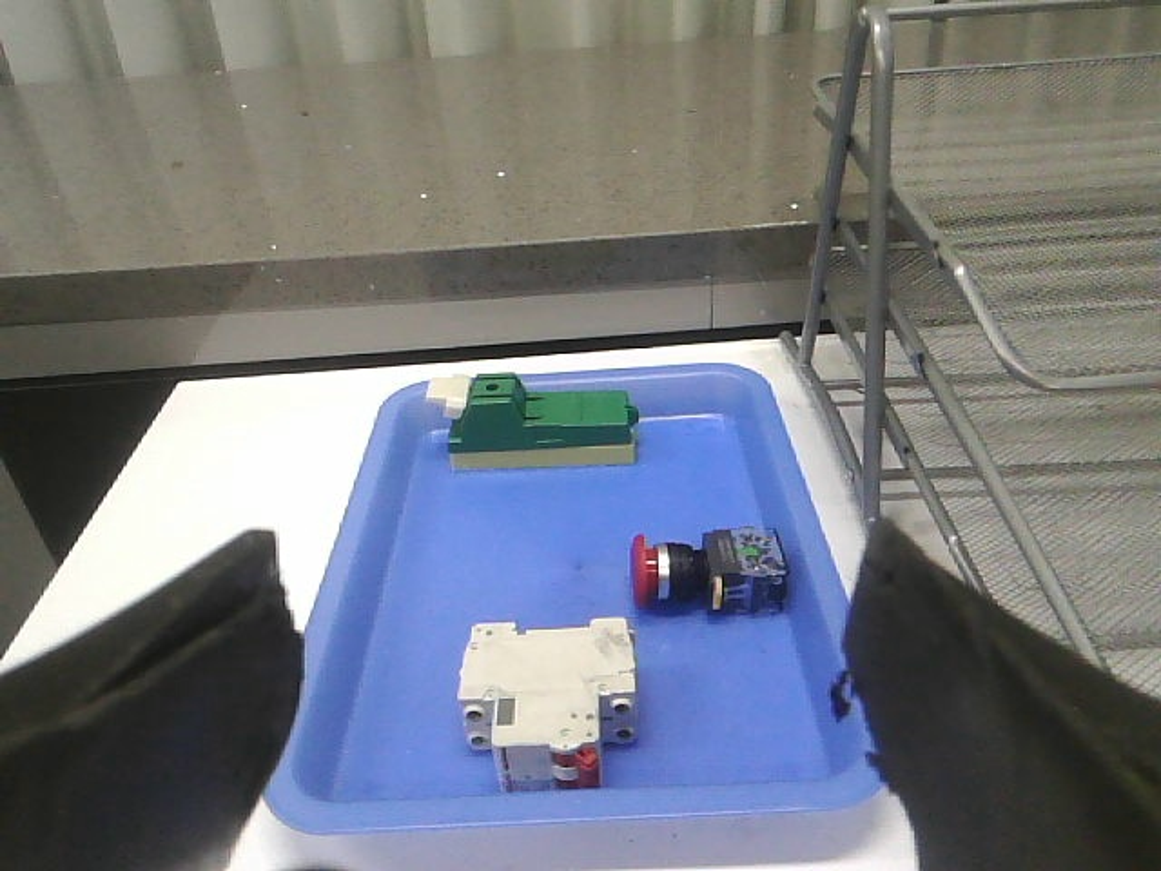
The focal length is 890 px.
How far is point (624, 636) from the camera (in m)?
0.402
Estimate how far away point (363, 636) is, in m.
0.452
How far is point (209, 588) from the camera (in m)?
0.087
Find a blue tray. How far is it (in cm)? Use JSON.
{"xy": [441, 548], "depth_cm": 51.3}
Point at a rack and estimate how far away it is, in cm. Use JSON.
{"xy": [1002, 331], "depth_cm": 35.3}
